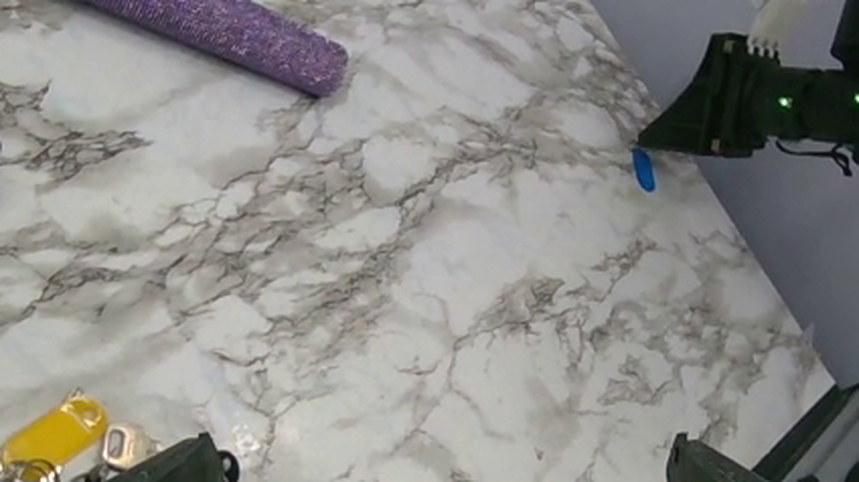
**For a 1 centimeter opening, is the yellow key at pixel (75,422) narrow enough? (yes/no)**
No

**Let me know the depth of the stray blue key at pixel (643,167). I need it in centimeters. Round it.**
The camera is 75 centimeters from the stray blue key at pixel (643,167).

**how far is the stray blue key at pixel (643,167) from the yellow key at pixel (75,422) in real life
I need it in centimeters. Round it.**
It's about 56 centimeters.

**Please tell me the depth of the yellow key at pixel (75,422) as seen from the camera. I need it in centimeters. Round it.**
Estimated at 36 centimeters.

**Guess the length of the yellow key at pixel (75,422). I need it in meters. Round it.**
0.04 meters end to end.

